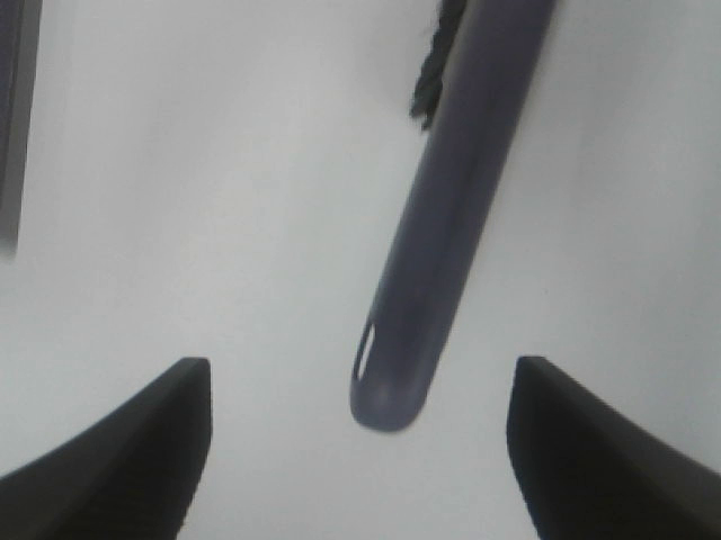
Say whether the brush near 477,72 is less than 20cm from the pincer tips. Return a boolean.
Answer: True
